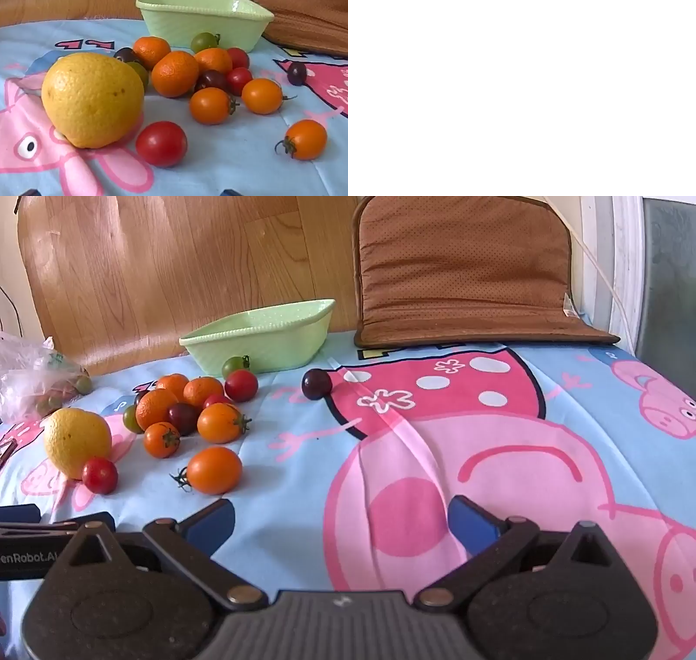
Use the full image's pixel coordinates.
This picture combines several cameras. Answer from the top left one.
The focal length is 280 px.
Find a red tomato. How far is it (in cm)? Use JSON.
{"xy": [161, 143], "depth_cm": 15.7}
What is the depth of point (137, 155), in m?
0.177
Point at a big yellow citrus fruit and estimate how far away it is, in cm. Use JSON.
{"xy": [93, 100], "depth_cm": 15.0}
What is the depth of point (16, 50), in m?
0.324
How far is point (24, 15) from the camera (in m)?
0.457
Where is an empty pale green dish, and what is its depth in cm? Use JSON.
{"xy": [202, 19], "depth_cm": 28.9}
